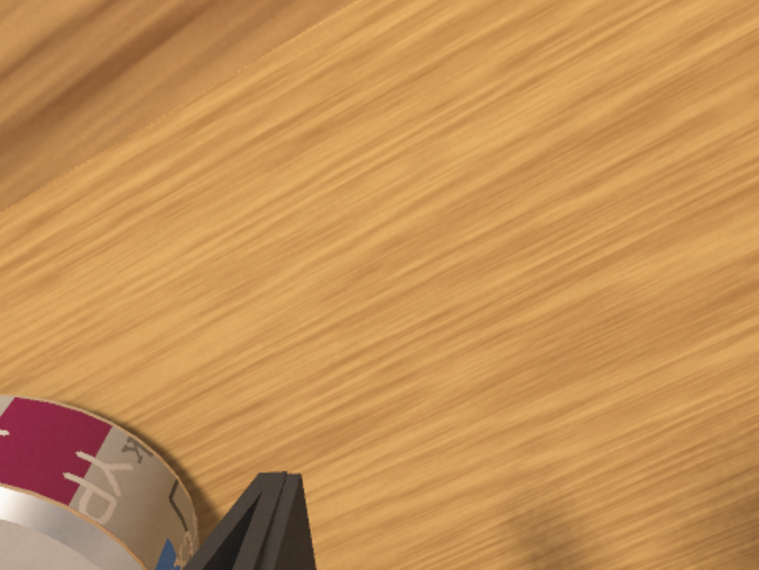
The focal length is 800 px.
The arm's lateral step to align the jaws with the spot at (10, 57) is 107 mm to the left.
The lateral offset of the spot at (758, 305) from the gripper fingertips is 55 mm to the right.
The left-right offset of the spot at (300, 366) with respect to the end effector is 56 mm to the left.
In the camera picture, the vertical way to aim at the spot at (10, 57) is up.
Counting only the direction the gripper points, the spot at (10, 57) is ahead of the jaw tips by 82 mm.
